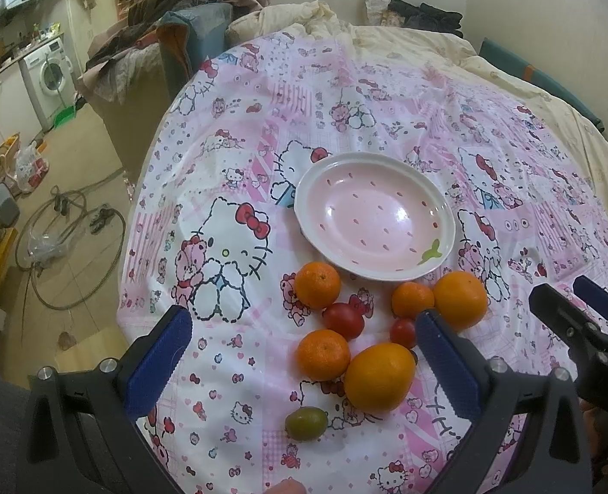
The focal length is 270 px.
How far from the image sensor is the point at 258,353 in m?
0.209

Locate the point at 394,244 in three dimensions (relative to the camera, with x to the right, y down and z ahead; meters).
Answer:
(0.108, -0.003, 0.302)

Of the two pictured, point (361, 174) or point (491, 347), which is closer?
point (491, 347)

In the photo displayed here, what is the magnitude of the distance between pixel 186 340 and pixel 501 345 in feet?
0.980

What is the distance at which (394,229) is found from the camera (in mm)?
315

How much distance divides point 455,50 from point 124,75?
4.614 feet

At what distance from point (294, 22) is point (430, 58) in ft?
2.093

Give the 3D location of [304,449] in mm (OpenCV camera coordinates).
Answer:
(0, 162, 166)

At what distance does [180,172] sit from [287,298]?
0.242m

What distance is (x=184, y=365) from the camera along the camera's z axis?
188 mm

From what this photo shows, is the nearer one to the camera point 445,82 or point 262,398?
point 262,398

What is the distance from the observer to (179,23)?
29.1 cm

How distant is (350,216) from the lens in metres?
0.321

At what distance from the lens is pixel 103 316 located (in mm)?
670

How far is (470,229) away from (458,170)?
0.408 ft

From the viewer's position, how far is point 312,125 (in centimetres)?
41.1

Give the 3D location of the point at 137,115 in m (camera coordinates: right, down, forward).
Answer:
(-0.492, -0.381, 0.596)

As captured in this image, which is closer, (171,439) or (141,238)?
(171,439)

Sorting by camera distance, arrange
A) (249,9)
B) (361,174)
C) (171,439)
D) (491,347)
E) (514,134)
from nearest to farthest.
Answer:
(171,439) < (491,347) < (361,174) < (514,134) < (249,9)

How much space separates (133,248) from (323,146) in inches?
12.21

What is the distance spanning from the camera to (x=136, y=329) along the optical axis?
8.58 inches

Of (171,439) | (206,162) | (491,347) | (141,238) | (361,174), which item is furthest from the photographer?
(361,174)

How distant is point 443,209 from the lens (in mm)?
310
